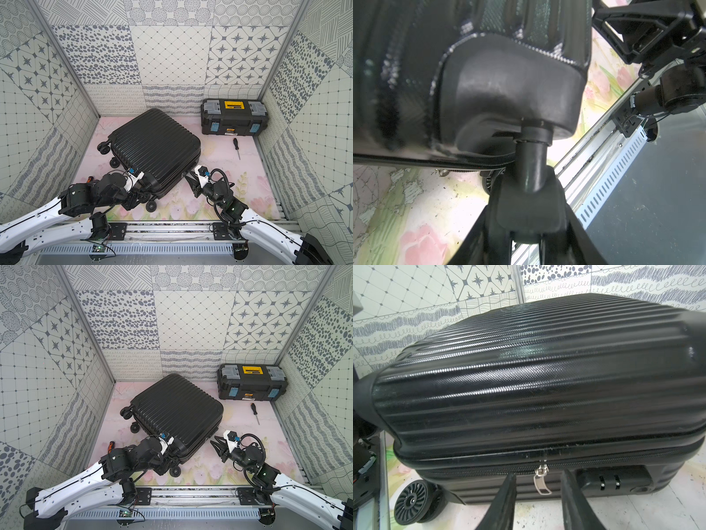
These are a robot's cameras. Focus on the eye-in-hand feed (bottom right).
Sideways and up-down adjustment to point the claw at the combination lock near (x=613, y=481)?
right: 8.3 centimeters and down: 6.2 centimeters
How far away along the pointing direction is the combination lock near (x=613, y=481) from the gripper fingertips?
approx. 4.4 centimeters
